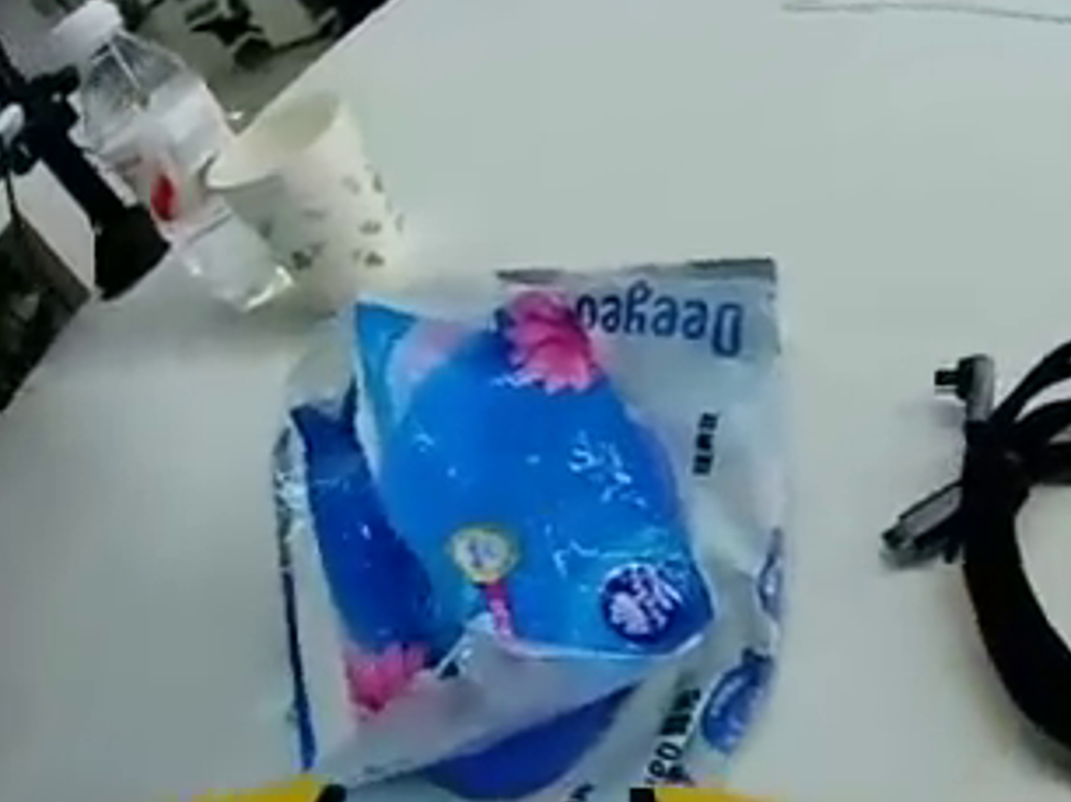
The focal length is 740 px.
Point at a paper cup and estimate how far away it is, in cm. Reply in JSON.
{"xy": [302, 183], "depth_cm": 26.9}
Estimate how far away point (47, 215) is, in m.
1.567
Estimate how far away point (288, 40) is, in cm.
356.9
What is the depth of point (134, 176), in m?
0.301
